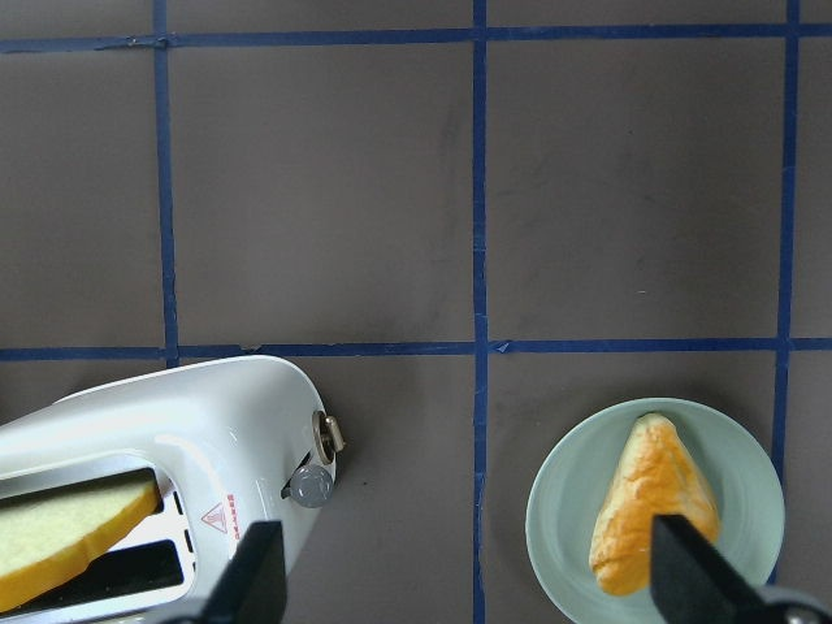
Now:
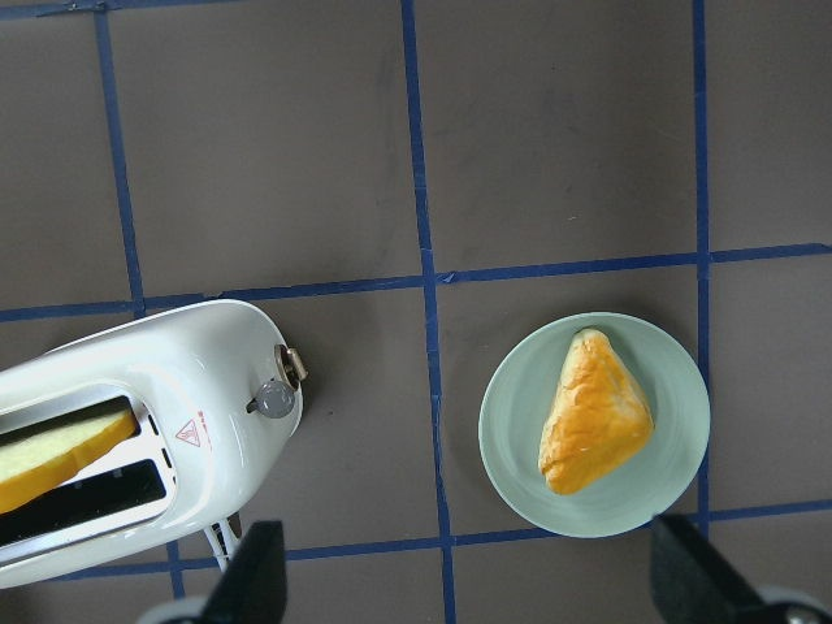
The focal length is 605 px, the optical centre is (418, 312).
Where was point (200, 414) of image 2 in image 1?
[231, 497]
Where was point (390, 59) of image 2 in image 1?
[457, 113]
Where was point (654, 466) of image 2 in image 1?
hidden
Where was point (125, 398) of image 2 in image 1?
[150, 470]
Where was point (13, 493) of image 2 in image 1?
[16, 588]
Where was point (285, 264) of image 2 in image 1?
[329, 321]
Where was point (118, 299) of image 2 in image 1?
[151, 345]
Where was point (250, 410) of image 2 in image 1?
[283, 495]
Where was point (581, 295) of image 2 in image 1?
[647, 376]
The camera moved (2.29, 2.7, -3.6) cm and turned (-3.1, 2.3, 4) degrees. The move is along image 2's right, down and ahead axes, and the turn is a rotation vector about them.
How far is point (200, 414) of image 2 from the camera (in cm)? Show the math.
Match in image 1: (231, 497)
Lens distortion: small
Without the rotation = (231, 497) rotated by (3.1, -2.3, -4) degrees = (219, 477)
Disparity in y = 477 - 414 = 63 px
Pixels from centre = 477 - 312 = 165 px
Depth = (focal length * move down - pixels from centre * move ahead) / disparity = (605 * 2.7 - 165 * (-3.6)) / 63 = (1633.5 - (-594)) / 63 = 2227.5 / 63 = 35.4 cm
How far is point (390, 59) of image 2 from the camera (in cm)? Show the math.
Match in image 1: (457, 113)
Lens distortion: small
Without the rotation = (457, 113) rotated by (3.1, -2.3, -4) degrees = (418, 75)
Disparity in x = 418 - 390 = 28 px
Pixels from centre = 418 - 418 = 0 px
Depth = (focal length * move right - pixels from centre * move ahead) / disparity = (605 * 2.29 - 0 * (-3.6)) / 28 = (1385.45 - 0) / 28 = 1385.45 / 28 = 49.5 cm
